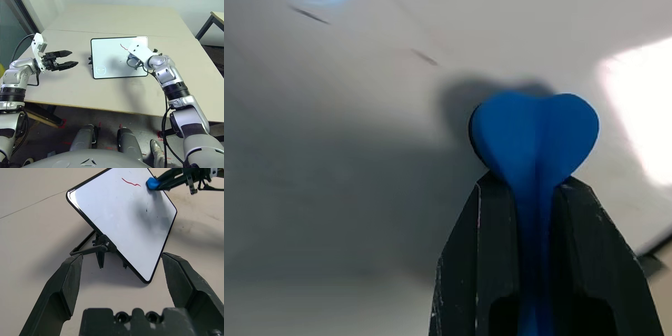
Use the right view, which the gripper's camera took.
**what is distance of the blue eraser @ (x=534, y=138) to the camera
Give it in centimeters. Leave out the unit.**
11.1

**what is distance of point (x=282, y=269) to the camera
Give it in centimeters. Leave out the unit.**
13.9

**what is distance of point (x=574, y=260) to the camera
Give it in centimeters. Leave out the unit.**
8.3

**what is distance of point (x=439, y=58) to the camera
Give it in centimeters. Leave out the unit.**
11.8

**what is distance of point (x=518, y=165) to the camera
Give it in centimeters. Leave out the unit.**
10.8

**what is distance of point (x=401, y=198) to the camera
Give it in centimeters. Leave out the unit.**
13.1

